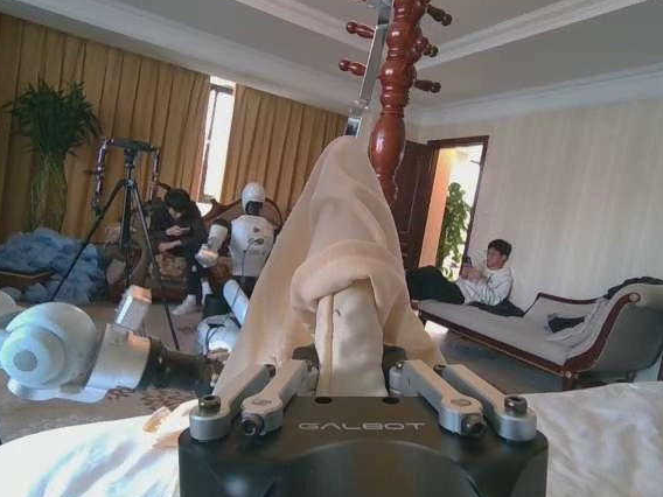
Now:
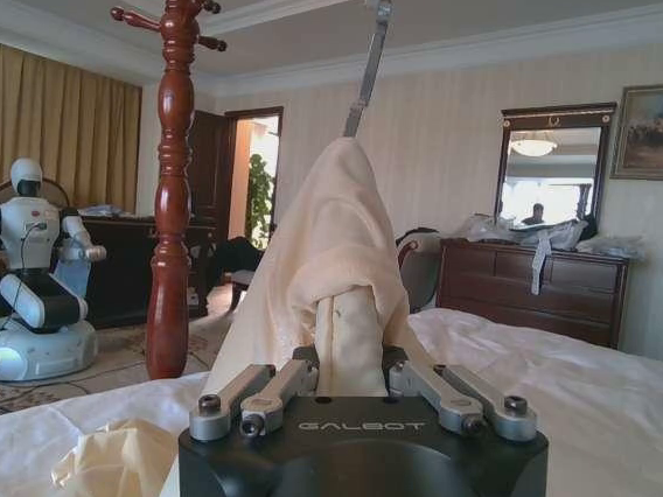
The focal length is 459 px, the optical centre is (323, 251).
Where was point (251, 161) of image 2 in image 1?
[449, 189]
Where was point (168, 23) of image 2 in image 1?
[388, 71]
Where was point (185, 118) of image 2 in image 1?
[394, 158]
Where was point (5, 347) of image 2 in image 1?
[222, 340]
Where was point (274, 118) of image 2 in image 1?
[478, 147]
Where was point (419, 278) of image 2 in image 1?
[639, 336]
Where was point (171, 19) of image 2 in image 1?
[391, 67]
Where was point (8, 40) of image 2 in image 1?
[253, 83]
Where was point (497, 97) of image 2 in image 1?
out of view
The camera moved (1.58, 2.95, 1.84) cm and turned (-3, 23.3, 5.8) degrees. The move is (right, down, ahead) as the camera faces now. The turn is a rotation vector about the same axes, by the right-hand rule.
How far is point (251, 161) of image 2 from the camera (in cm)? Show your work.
In image 1: (449, 189)
Lens distortion: small
With the camera's turn undone = (449, 189) rotated by (3, -23.3, -5.8) degrees = (251, 163)
Disparity in y = 163 - 161 = 2 px, too small to triangulate
Depth ~ 575.9 cm
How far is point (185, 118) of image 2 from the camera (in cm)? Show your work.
In image 1: (394, 158)
Lens distortion: small
With the camera's turn undone = (394, 158) rotated by (3, -23.3, -5.8) degrees = (193, 133)
Disparity in y = 133 - 118 = 15 px
Pixels from centre = 133 - 251 = -118 px
Depth = (focal length * move down - pixels from centre * move ahead) / disparity = (459 * 2.95 - (-118) * 1.84) / 15 = (1354.05 - (-217.12)) / 15 = 1571.17 / 15 = 104.7 cm
